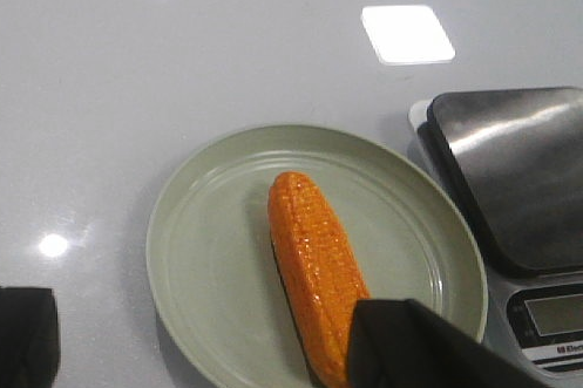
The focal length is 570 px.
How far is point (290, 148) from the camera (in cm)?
39.1
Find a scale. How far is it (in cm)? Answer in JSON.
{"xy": [503, 150], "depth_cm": 37.9}
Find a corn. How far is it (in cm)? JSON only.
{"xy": [323, 281], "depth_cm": 30.1}
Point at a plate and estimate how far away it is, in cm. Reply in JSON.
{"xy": [216, 287], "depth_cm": 33.3}
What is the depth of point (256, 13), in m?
0.50
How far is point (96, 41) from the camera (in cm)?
45.8
